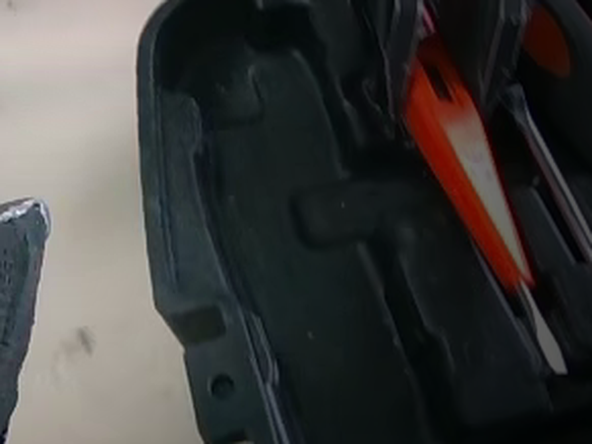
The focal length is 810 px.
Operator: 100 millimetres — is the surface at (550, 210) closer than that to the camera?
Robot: No.
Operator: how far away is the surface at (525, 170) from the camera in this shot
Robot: Approx. 204 millimetres.
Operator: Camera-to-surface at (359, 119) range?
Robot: Approx. 210 millimetres.
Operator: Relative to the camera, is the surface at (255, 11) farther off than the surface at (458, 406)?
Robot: Yes.
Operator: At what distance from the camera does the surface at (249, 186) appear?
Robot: Approx. 210 millimetres.
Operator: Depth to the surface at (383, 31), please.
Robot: Approx. 198 millimetres.
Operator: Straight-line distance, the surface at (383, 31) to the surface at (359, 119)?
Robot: Approx. 24 millimetres.
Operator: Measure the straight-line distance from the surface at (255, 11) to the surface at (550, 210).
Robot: Approx. 98 millimetres.
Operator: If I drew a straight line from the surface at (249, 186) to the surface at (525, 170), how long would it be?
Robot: Approx. 70 millimetres.
